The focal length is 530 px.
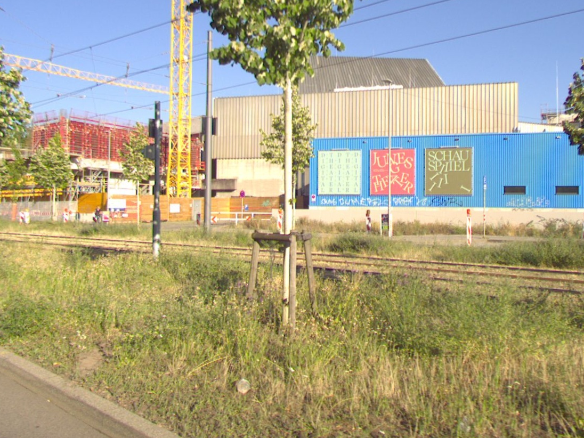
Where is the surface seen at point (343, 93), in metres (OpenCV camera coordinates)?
(7.63, -17.69, 75.89)

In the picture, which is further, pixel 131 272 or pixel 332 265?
pixel 332 265

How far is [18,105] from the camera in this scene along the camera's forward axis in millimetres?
13819

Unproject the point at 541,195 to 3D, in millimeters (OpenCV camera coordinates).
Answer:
(22228, -1991, 46162)

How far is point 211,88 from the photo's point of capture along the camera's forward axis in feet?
84.7

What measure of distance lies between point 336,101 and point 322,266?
61.6 metres

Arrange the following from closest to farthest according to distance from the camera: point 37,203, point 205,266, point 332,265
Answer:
point 205,266 → point 332,265 → point 37,203

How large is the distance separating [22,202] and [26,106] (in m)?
57.1

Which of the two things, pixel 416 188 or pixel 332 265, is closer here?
pixel 332 265

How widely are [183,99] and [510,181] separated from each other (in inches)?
1785

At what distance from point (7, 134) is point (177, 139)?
67218mm

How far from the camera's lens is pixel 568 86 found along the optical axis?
542 inches

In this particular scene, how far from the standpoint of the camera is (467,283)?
9.91 meters

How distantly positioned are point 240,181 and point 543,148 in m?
43.3

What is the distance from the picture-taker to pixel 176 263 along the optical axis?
423 inches

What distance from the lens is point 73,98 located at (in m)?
21.0

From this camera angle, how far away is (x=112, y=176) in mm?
70951

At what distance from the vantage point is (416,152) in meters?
49.8

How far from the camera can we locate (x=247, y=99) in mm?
76746

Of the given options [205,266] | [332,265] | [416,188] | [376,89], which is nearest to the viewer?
[205,266]

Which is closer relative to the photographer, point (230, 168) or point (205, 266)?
point (205, 266)

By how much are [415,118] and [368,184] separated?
21.9 m

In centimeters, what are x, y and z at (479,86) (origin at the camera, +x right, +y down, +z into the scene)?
(2412, -1647, 6606)
